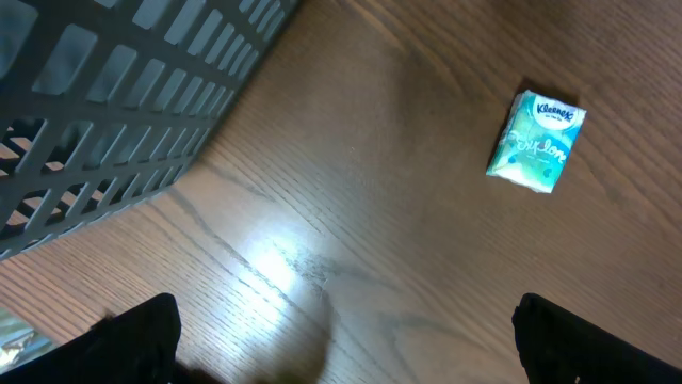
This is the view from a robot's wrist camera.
Looking at the picture, what's the actual width of the teal tissue pack? Report lengths in millimeters. Tell me briefly. Answer: 53 mm wide.
